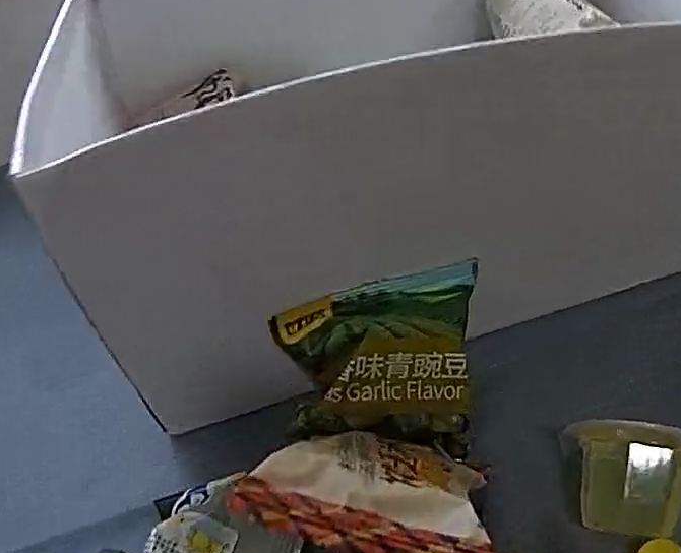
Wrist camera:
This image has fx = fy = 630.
**Question:** Which is nearest the camera out of the point at x=233, y=449 and the point at x=0, y=183? Tell me briefly.
**Answer:** Closer: the point at x=233, y=449

**Question:** Check: the box at x=423, y=179 nearer than 360 mm to camera? Yes or no?
**Answer:** Yes.

**Question:** Under 390 mm from the camera, the green pea bag? Yes or no?
**Answer:** Yes.

**Question:** Not the pixel distance, the real one: how far is the point at x=282, y=41 from the point at x=598, y=489? Tell me briefly.
**Answer:** I get 280 mm.

